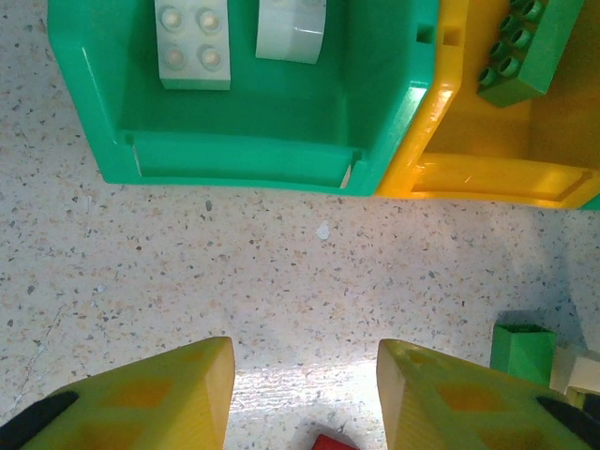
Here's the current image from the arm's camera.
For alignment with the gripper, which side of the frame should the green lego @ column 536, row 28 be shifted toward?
left
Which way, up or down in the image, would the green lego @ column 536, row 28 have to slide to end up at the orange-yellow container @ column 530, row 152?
down
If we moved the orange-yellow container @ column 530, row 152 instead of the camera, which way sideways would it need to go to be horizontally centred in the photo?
left
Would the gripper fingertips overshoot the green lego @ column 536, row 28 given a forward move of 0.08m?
No.
